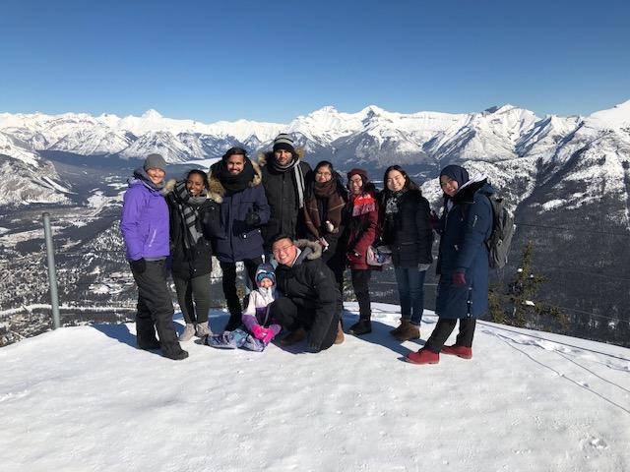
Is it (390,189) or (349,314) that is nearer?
(390,189)

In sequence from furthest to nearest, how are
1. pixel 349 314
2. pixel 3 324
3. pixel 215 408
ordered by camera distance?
pixel 3 324
pixel 349 314
pixel 215 408

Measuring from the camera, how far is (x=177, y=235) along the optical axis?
5.61 meters

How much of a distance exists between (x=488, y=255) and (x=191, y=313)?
412 cm

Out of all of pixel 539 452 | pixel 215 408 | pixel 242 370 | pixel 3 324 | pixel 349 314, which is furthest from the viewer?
pixel 3 324

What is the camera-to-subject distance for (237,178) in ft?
18.2

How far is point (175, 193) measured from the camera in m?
5.54

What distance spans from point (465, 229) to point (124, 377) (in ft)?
14.0

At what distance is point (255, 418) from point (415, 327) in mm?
2869

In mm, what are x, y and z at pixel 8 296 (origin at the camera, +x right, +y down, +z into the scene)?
(-56217, 11099, 78812)

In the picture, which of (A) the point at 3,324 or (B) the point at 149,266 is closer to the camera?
(B) the point at 149,266

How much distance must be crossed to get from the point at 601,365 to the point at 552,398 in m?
1.32

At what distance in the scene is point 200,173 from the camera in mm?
5461

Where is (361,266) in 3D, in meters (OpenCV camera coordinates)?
(0.63, 0.42, 5.82)

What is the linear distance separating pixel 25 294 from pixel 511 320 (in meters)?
84.9

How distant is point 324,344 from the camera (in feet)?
18.3

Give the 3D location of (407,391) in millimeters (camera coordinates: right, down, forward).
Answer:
(968, 1640, 4520)

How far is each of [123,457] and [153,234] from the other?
2543 mm

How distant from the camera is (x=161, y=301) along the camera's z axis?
5.40 meters

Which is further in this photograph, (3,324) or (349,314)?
(3,324)

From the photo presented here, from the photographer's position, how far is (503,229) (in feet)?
15.7

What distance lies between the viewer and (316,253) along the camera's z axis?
213 inches

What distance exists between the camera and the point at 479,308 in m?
5.01
